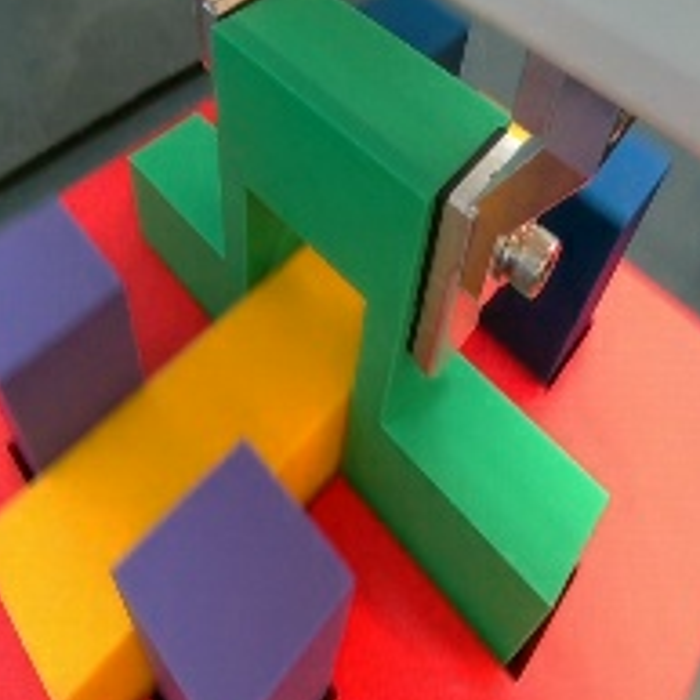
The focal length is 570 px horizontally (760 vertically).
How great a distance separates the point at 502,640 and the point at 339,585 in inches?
2.49

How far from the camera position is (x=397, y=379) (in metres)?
0.147

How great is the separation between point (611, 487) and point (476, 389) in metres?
0.059

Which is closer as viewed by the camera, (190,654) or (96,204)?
(190,654)

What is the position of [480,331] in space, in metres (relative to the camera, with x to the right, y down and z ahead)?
(0.045, -0.005, 0.200)

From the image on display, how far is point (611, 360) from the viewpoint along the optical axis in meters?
0.203

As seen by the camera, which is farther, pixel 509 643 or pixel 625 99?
pixel 509 643

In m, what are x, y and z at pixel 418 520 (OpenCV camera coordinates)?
(0.017, 0.033, 0.147)

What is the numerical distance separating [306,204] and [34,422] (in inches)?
2.81

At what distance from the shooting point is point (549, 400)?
19.1cm

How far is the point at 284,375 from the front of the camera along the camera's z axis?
147 millimetres

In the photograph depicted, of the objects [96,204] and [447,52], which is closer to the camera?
[447,52]

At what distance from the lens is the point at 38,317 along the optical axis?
0.115 metres

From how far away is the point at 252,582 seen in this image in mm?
96

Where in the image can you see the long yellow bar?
[194,466]

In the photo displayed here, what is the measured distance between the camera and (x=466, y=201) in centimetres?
10.5

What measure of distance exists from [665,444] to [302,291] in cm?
12.2

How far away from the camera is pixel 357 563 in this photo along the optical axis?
157 mm
